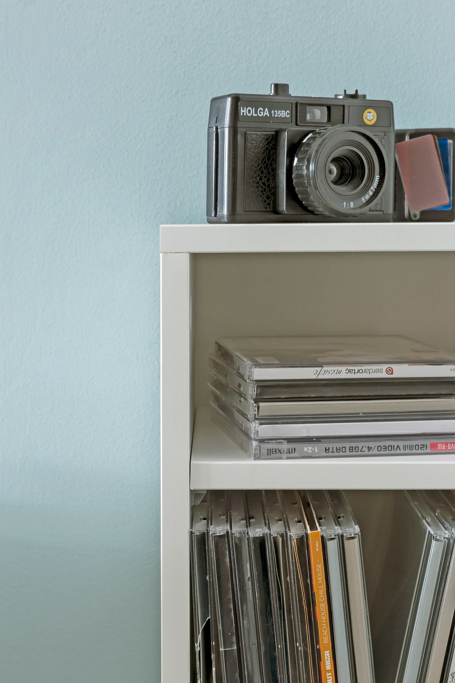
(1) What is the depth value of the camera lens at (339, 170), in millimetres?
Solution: about 509 millimetres
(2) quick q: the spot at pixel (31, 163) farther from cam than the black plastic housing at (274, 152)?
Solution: yes
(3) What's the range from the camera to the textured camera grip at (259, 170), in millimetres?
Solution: about 514 millimetres
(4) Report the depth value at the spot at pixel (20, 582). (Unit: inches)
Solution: about 26.6 inches
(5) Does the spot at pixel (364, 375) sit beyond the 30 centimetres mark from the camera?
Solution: yes
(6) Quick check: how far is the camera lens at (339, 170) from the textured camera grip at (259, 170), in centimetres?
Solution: about 4.7 centimetres
